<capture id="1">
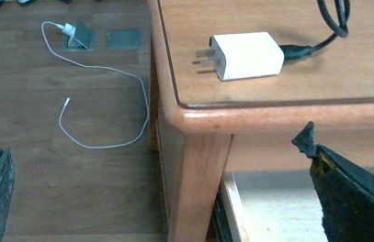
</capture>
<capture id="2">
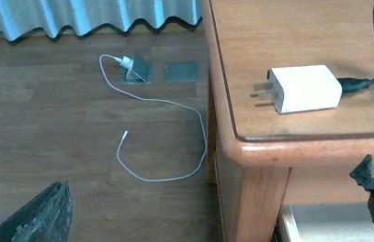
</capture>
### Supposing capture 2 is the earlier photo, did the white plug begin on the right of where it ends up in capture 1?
Yes.

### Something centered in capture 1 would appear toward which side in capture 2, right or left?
Right.

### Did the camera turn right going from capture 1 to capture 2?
No.

